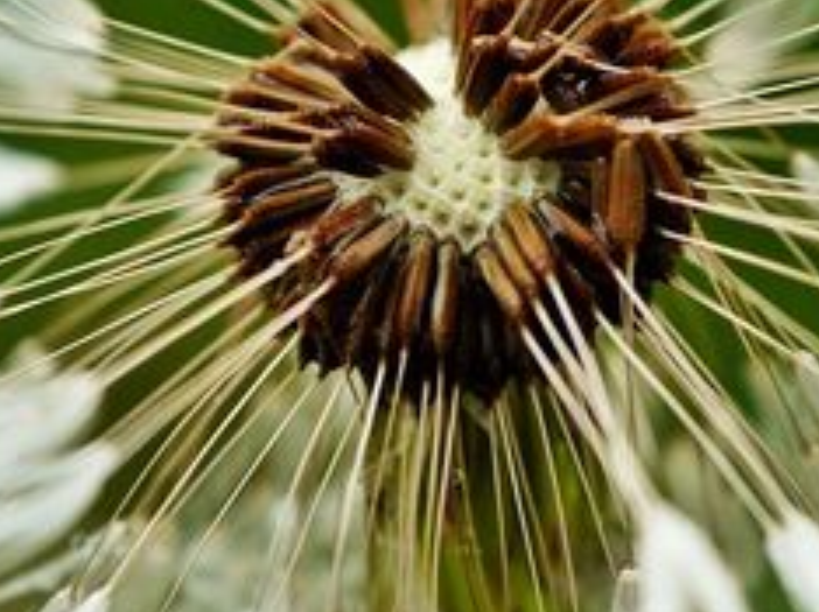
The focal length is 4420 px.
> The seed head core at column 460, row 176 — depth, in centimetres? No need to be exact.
10
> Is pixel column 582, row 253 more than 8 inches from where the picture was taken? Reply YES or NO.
NO
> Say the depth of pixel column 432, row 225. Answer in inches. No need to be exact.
4
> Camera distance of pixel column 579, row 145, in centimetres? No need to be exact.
10
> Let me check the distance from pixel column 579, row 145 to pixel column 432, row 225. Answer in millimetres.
4
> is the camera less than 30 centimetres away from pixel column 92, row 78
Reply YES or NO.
YES
